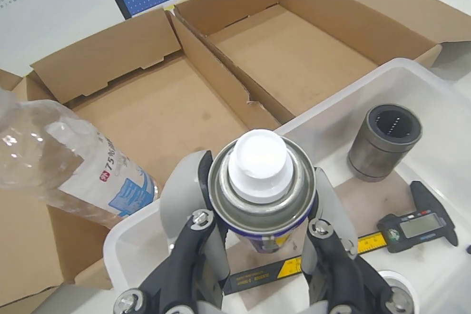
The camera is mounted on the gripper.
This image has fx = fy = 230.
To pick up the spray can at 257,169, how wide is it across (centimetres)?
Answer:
Approximately 5.0 cm
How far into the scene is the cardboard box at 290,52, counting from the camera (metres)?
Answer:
Approximately 0.371 m
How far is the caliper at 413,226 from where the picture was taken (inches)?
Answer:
Approximately 8.5 in
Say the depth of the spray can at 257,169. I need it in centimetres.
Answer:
Approximately 8.6 cm
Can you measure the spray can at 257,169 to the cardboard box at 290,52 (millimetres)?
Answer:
Approximately 348 mm
